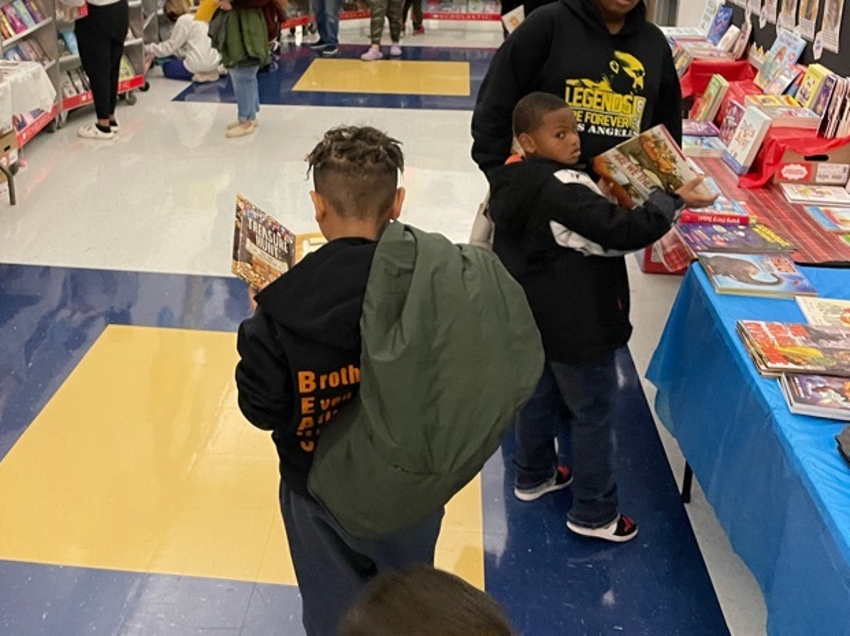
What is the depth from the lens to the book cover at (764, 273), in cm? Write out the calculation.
Edge pixels: (698, 259), (815, 293)
Real size across the line of sight: about 33.5 cm
Apparent size = sqrt((815 - 698)^2 + (293 - 259)^2) = 122 px
Focal length: about 1020 px
Depth = focal length * real size / apparent size = 1020 * 33.5 / 122 = 280.1 cm
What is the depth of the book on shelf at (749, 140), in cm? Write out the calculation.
Edge pixels: (761, 109), (732, 169)
Real size across the line of sight: about 24.1 cm
Apparent size = sqrt((761 - 732)^2 + (169 - 109)^2) = 67 px
Depth = focal length * real size / apparent size = 1020 * 24.1 / 67 = 366.9 cm
